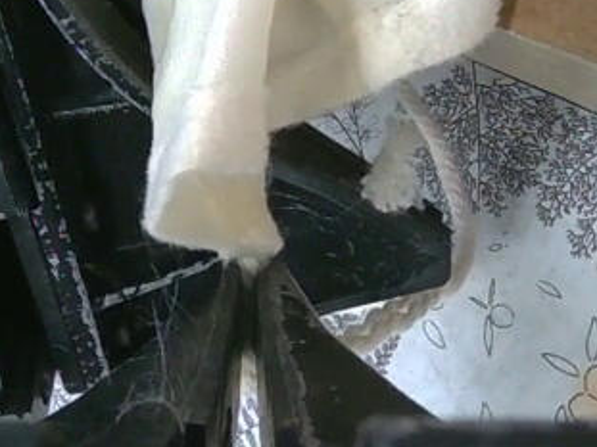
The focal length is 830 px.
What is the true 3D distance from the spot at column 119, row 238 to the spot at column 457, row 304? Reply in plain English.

The straight-line distance between the spot at column 119, row 238 and the spot at column 457, row 304 is 12 cm.

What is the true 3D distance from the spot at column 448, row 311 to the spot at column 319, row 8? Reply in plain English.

The straight-line distance between the spot at column 448, row 311 and the spot at column 319, row 8 is 15 cm.

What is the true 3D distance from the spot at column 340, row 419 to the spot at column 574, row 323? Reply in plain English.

The straight-line distance between the spot at column 340, row 419 and the spot at column 574, row 323 is 16 cm.

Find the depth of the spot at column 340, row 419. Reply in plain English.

From the viewpoint of this photo, the spot at column 340, row 419 is 8 cm away.

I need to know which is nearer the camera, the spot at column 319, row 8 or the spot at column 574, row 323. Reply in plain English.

In the comparison between the spot at column 319, row 8 and the spot at column 574, row 323, the closer to the camera is the spot at column 319, row 8.

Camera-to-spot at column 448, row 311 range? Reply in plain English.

The distance between the lens and the spot at column 448, row 311 is 24 cm.

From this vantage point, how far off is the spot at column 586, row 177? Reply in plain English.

From where the picture was taken, the spot at column 586, row 177 is about 23 cm away.

